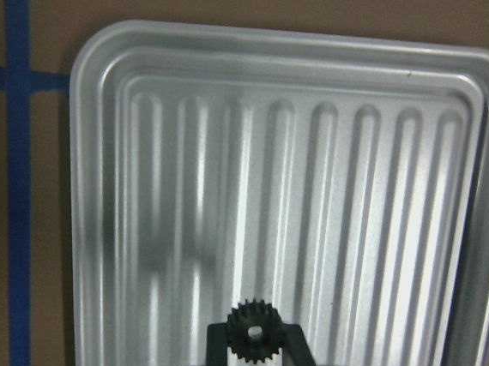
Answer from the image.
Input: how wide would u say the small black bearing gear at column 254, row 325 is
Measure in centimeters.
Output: 2.1 cm
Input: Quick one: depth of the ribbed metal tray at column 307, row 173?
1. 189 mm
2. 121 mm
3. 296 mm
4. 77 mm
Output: 1.
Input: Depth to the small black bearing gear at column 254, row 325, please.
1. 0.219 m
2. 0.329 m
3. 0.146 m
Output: 3.
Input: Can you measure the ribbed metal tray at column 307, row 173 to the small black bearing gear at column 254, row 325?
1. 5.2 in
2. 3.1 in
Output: 2.
